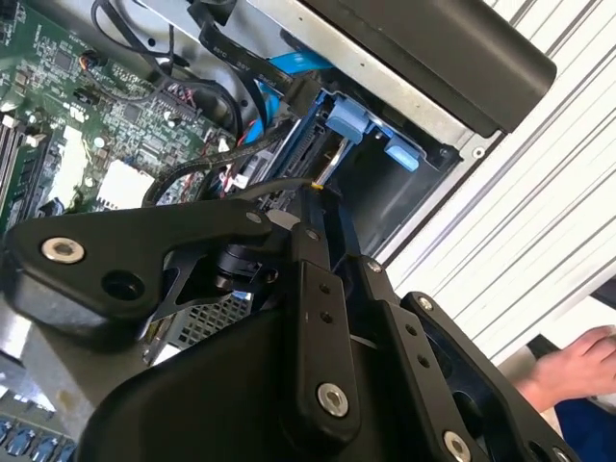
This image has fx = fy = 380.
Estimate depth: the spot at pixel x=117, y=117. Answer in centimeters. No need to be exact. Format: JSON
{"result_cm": 31}

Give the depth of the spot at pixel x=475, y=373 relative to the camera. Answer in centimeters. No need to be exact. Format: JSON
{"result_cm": 10}

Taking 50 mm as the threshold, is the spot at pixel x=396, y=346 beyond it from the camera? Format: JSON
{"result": true}

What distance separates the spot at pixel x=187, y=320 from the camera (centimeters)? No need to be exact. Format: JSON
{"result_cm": 25}

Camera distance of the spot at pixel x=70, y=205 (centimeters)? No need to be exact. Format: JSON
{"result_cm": 35}

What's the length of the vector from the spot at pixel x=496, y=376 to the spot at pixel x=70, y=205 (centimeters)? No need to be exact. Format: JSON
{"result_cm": 37}

